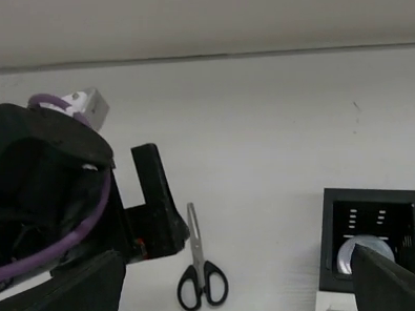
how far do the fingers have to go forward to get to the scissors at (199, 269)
0.199 m

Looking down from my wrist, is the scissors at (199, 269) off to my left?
Yes

